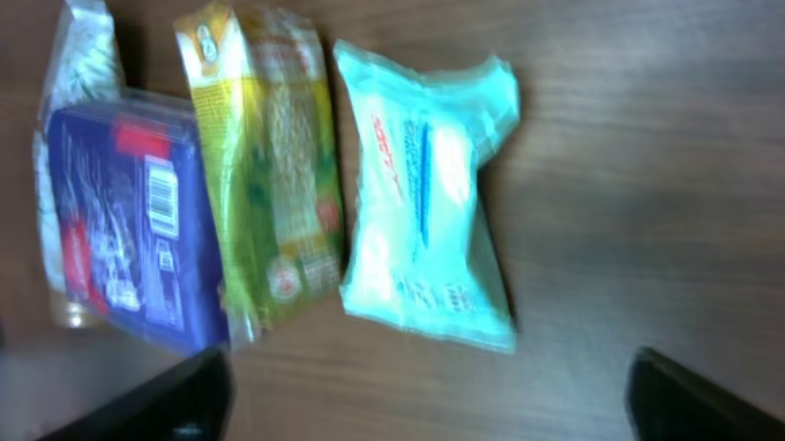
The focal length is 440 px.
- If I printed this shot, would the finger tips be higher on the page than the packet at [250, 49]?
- no
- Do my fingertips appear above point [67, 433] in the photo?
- yes
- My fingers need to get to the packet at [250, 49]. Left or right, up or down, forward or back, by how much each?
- left 7.3 cm / up 5.7 cm / forward 11.7 cm
